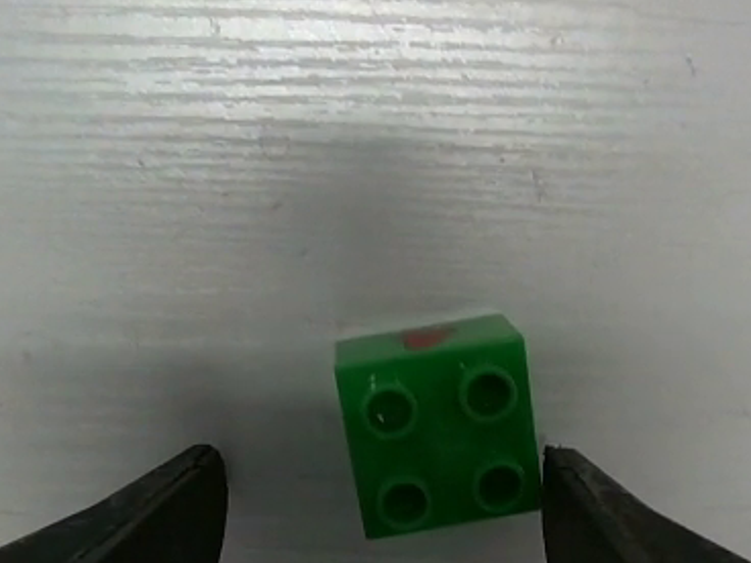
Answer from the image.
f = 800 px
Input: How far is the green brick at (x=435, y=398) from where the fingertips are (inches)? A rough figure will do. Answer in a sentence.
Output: I'd put it at 1 in.
